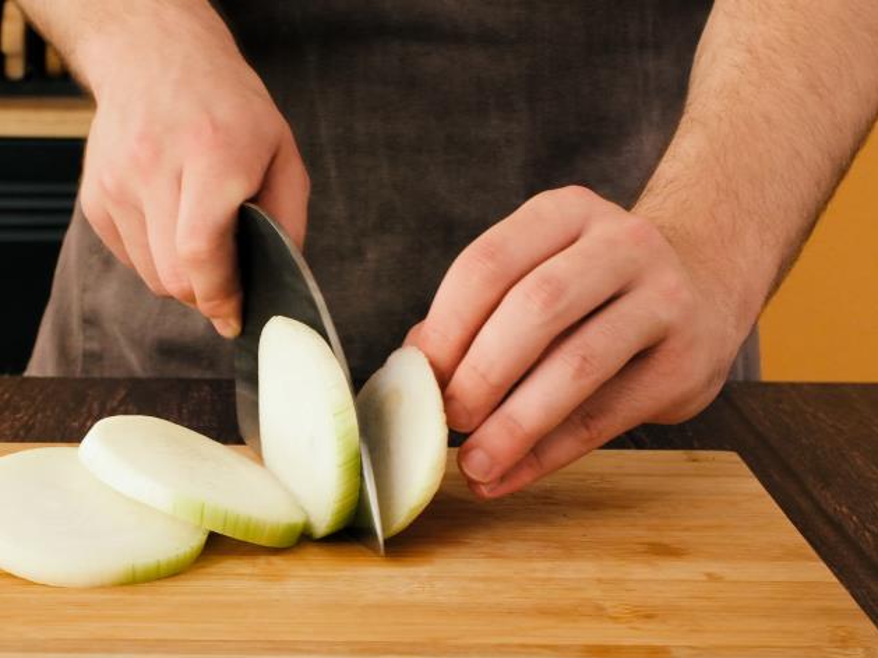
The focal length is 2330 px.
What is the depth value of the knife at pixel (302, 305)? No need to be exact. The knife at pixel (302, 305) sits about 771 mm away.
